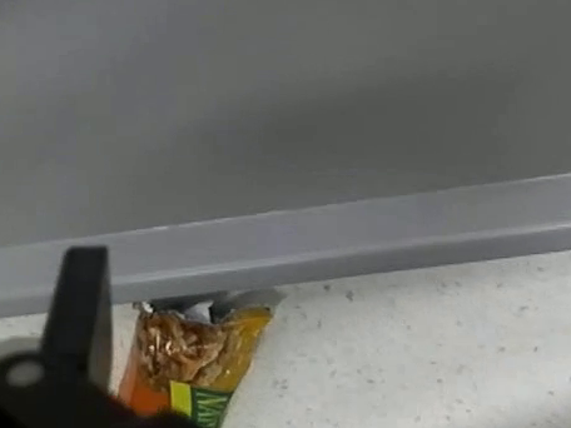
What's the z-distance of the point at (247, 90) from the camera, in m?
0.292
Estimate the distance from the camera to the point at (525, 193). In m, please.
0.316
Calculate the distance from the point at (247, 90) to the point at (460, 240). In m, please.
0.087
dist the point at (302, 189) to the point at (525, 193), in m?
0.074
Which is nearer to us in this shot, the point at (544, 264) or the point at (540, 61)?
point at (540, 61)
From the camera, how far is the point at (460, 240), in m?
0.313
